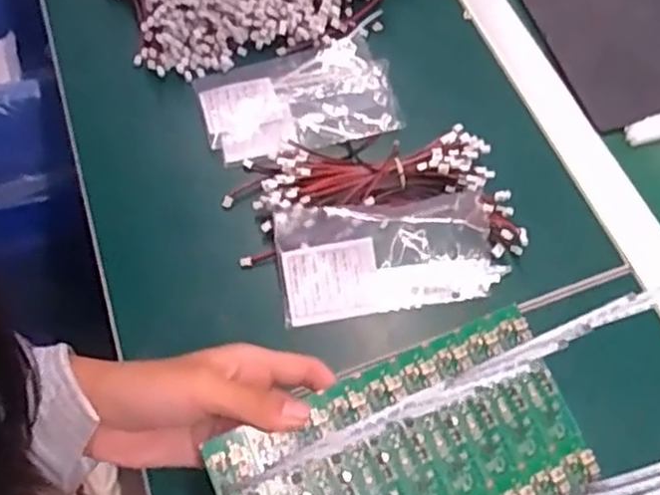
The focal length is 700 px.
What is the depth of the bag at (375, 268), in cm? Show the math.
Endpoints: (279, 274), (490, 240)
Actual size ≈ 15.0 cm
Apparent size = √((490 - 279)² + (274 - 240)²) = 214 px
Depth = focal length × actual size / apparent size = 700 × 15.0 / 214 = 49.1 cm
